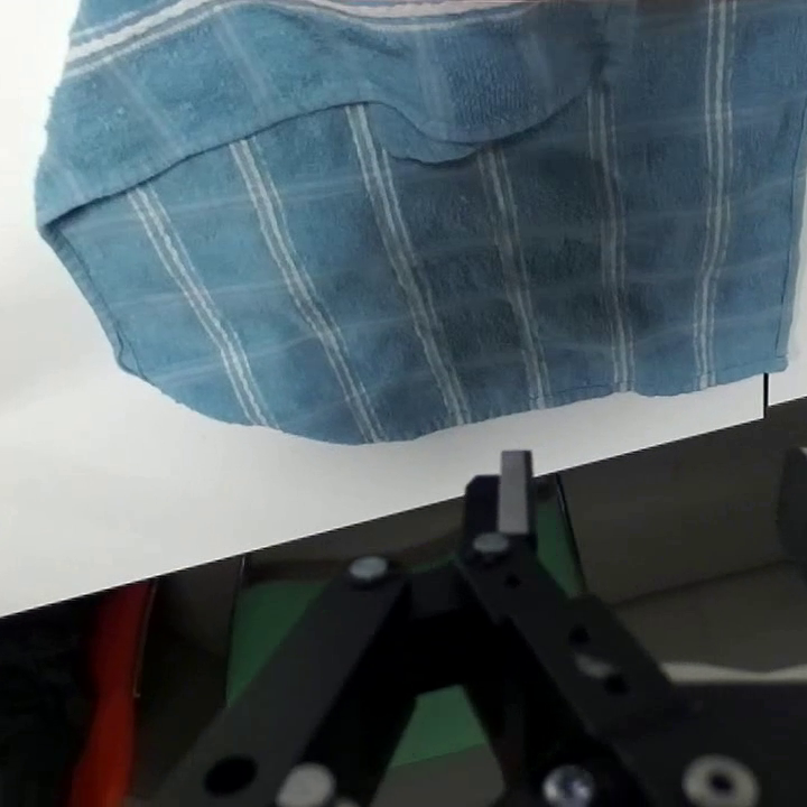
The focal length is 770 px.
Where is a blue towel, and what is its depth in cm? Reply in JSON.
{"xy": [417, 214], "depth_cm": 39.7}
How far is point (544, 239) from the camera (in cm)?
42.1
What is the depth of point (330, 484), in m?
0.560
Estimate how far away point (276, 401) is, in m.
0.465
